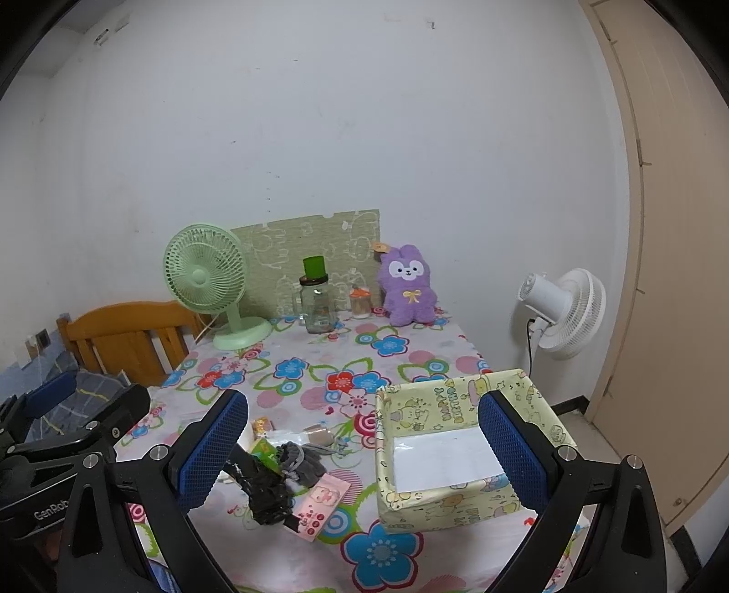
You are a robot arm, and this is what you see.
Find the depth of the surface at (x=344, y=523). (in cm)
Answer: 24.8
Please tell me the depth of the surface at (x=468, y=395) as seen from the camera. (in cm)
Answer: 32.5
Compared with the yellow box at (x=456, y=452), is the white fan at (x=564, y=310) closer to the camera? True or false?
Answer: False.
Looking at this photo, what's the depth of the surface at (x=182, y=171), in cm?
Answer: 63.4
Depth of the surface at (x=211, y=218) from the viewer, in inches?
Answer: 27.6
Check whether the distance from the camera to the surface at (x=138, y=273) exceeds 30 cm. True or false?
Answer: True.
